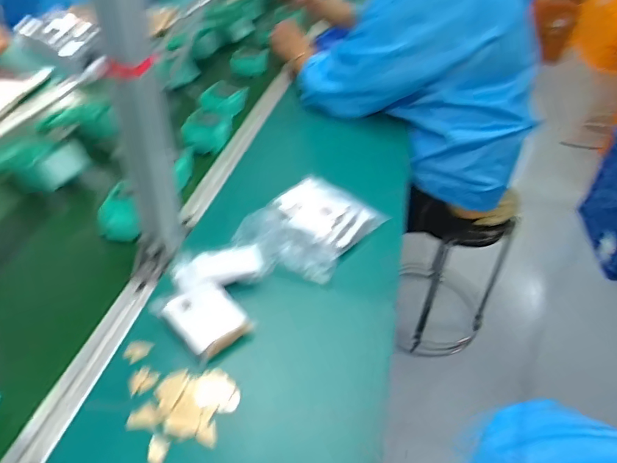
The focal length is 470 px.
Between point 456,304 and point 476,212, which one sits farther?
point 456,304

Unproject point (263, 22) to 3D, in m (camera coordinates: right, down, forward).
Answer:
(-0.138, -0.637, 1.426)

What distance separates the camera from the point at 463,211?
107.3cm

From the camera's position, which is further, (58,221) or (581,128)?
(581,128)

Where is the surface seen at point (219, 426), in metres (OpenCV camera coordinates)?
(-0.089, 0.195, 0.469)

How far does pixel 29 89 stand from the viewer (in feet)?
3.124

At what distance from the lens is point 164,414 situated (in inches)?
18.45

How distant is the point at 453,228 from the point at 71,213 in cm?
84.0

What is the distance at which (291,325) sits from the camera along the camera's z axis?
600mm

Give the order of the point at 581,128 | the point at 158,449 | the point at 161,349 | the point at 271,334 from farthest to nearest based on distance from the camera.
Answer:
the point at 581,128
the point at 271,334
the point at 161,349
the point at 158,449

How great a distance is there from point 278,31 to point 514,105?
0.665 metres

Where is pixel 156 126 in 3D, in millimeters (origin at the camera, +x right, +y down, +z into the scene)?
(-168, -117, 520)

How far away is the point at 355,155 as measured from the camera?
1.077m

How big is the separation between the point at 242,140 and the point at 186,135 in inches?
4.08

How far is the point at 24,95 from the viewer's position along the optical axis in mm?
936

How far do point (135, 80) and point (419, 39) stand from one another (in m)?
0.629

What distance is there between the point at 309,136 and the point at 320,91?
103 mm

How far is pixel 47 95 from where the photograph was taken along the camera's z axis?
0.929m

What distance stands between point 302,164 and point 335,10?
1.935 ft

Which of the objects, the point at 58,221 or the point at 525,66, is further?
the point at 525,66

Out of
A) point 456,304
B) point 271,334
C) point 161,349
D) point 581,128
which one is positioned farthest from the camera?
point 581,128

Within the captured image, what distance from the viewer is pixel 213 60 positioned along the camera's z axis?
1145 mm

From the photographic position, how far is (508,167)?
1010mm
